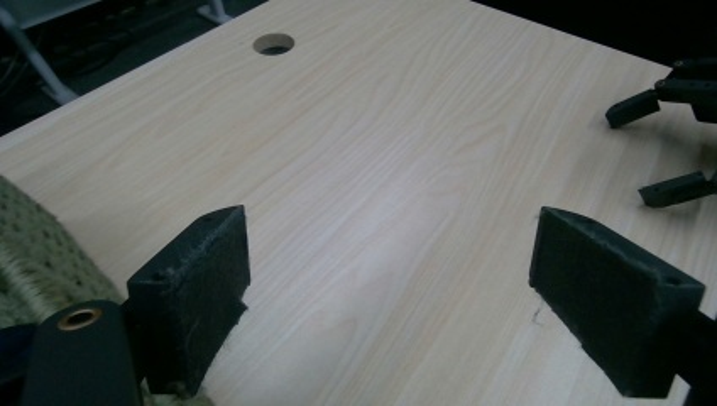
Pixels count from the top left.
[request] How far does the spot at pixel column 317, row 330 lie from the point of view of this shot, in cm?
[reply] The camera sees the spot at pixel column 317, row 330 at a depth of 24.0 centimetres.
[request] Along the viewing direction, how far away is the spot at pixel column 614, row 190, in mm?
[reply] The range from the camera to the spot at pixel column 614, row 190 is 316 millimetres.
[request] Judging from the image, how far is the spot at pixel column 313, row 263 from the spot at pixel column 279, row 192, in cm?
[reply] The estimated distance from the spot at pixel column 279, row 192 to the spot at pixel column 313, row 263 is 7.3 centimetres.
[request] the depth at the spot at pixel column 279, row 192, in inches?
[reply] From the viewpoint of this photo, the spot at pixel column 279, row 192 is 12.0 inches away.
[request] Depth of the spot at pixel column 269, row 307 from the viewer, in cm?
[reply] From where the picture was taken, the spot at pixel column 269, row 307 is about 24.9 centimetres away.
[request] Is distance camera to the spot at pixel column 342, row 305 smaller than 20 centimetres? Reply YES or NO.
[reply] NO
